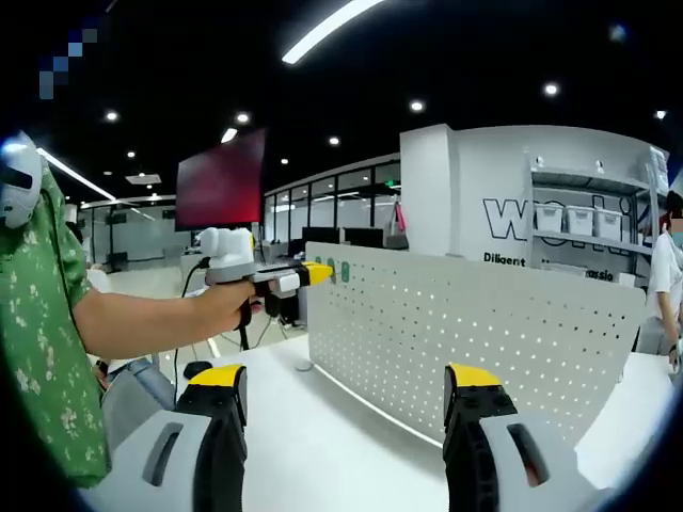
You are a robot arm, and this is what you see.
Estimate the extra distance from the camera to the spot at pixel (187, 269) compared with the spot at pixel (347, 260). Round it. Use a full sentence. The spot at pixel (187, 269) sits deeper in the scene than the spot at pixel (347, 260), by 292 centimeters.
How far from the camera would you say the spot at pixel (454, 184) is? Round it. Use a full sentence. In this image, the depth of the spot at pixel (454, 184) is roughly 235 centimeters.
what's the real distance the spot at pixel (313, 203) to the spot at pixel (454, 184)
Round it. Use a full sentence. The actual distance between the spot at pixel (313, 203) and the spot at pixel (454, 184) is close to 367 centimeters.
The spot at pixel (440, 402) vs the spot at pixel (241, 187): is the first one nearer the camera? yes
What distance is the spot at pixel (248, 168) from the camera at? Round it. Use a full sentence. In camera coordinates, the spot at pixel (248, 168) has a depth of 68 centimeters.
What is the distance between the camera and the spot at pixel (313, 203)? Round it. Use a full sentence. The range from the camera to the spot at pixel (313, 203) is 533 centimeters.
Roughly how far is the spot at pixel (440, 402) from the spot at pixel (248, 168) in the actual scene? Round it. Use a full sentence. The distance of the spot at pixel (440, 402) from the spot at pixel (248, 168) is about 85 centimeters.
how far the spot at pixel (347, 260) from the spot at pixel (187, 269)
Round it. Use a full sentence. The distance separating the spot at pixel (347, 260) and the spot at pixel (187, 269) is roughly 409 centimeters.
